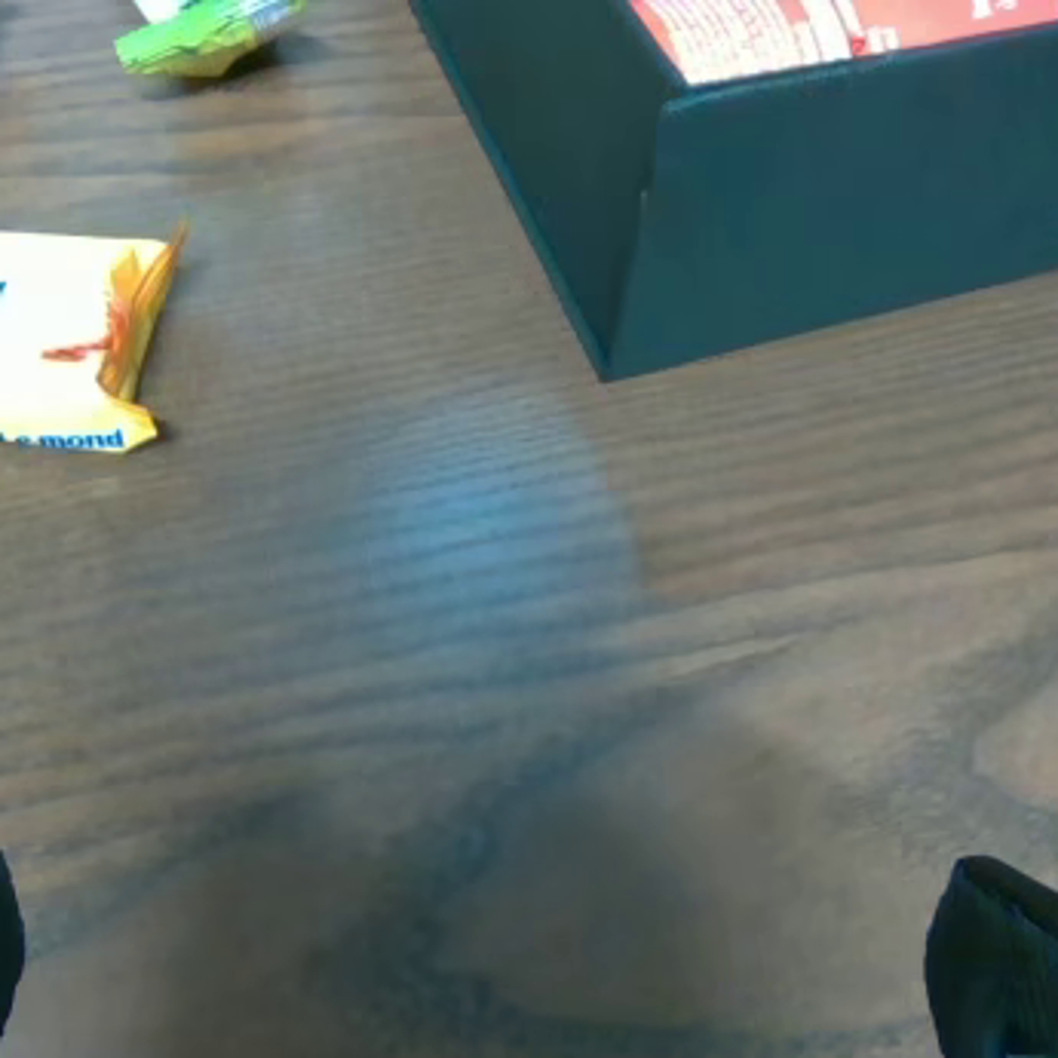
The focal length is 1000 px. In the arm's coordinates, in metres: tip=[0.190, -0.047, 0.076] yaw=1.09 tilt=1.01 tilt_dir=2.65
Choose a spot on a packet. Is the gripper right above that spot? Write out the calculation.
Packet: at (1, 354)
Spot straight below the gripper: (453, 1021)
Offset right in the picture ≈ -0.099 m
Offset up in the picture ≈ 0.128 m
Picture right, in the arm's axes = (cos(yaw), sin(yaw)) = (cos(1.09), sin(1.09)) = (0.462, 0.887)
Picture up, in the arm's axes = (-sin(yaw), cos(yaw)) = (-0.887, 0.462)
Move = offset right · picture right + offset up · picture up = -0.099 · (0.462, 0.887) + 0.128 · (-0.887, 0.462) = (-0.159, -0.029) m
Target = tip + move = (0.190, -0.047) + (-0.159, -0.029) = (0.031, -0.076) m
Distance to move = √((-0.159)² + (-0.029)²) = 0.162 m
Lined up (within 0.02 m)? 0.162 ≥ 0.02, so no
